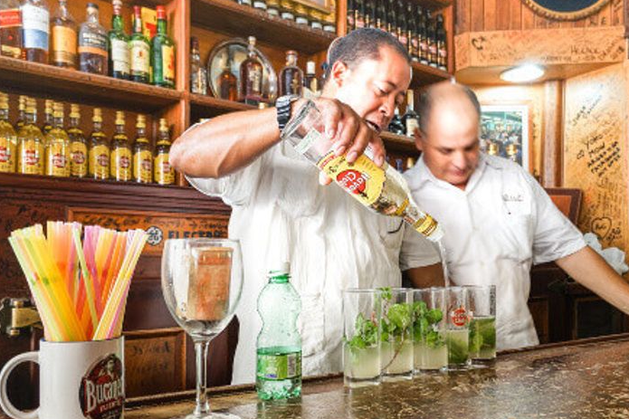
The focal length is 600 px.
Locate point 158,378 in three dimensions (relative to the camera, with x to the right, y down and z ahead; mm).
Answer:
(-481, 523, 1853)

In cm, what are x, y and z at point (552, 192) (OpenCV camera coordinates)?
(130, -9, 323)

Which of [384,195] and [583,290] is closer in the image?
[384,195]

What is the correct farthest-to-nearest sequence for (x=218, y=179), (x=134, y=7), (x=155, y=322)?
(x=134, y=7) → (x=155, y=322) → (x=218, y=179)

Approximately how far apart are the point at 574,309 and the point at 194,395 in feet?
8.23

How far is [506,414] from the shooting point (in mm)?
694

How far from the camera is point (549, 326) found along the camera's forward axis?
2782 mm

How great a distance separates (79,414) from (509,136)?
10.4ft

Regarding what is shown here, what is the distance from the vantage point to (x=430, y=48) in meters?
3.17

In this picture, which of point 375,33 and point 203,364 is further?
point 375,33

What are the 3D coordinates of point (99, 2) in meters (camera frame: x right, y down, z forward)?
(-0.82, -0.79, 2.32)

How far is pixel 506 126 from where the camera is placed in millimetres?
3446

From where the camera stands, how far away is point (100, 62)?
6.99 feet

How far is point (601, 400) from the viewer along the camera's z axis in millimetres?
759

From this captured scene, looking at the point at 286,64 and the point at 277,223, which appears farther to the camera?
the point at 286,64

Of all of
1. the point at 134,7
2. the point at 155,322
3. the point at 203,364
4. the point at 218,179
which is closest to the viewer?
the point at 203,364

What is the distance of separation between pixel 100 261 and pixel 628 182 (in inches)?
121

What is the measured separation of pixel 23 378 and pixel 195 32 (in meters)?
1.54

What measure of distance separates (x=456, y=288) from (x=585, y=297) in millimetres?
2271

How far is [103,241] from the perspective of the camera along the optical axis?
2.33 feet

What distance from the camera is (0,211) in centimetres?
161

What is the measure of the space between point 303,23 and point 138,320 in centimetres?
151

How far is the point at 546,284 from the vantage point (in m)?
2.79
